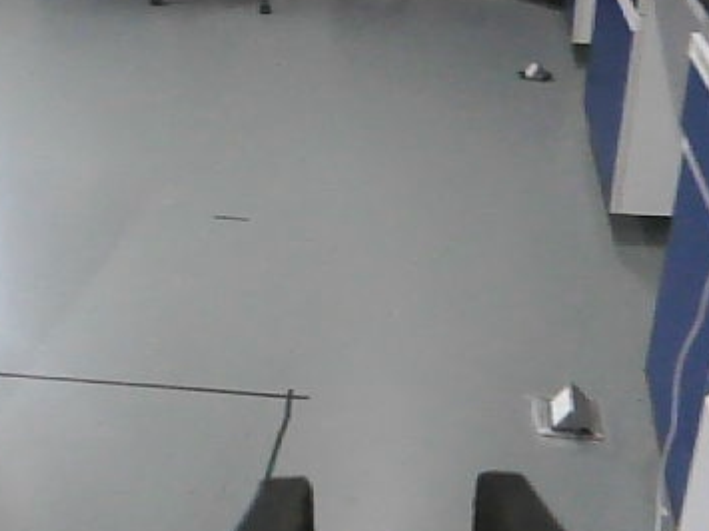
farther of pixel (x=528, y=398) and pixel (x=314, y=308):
Pixel (x=314, y=308).
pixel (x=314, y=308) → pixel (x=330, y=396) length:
33 centimetres.
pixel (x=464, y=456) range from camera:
170 centimetres.
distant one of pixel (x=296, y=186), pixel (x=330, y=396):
Pixel (x=296, y=186).
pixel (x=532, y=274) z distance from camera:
228 centimetres.
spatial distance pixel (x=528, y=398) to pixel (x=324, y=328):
46 centimetres.
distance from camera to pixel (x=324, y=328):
207 centimetres.
